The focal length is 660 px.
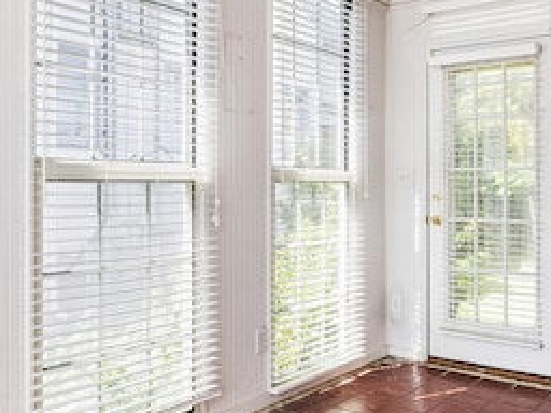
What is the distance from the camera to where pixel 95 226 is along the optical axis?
2.80m

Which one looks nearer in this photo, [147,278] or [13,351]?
[13,351]

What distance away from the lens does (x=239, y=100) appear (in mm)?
3485

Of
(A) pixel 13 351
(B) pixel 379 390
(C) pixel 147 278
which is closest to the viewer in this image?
(A) pixel 13 351

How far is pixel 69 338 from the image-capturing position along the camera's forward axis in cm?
269

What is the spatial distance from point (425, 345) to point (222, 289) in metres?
1.90

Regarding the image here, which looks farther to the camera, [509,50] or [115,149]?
[509,50]

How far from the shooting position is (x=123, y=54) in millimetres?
2863

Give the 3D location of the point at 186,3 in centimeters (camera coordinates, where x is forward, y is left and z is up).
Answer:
(317, 43, 99)

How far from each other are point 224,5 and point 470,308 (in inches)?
102

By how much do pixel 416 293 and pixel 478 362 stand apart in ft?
2.00

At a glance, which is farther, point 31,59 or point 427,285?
point 427,285

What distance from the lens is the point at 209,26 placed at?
327cm

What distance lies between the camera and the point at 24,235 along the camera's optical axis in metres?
2.53

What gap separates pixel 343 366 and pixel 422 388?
1.75 feet

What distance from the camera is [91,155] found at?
2765mm

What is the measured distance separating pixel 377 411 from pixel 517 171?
5.86 ft

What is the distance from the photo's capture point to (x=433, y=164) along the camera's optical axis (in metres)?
4.61

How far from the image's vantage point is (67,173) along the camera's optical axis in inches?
105

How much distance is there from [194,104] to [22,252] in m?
1.14

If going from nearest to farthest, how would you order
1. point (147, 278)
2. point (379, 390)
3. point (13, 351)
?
point (13, 351) < point (147, 278) < point (379, 390)

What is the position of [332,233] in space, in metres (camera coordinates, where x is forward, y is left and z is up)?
(4.27, -0.37, -0.17)

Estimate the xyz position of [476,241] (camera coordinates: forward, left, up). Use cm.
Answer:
(445, -135, -24)
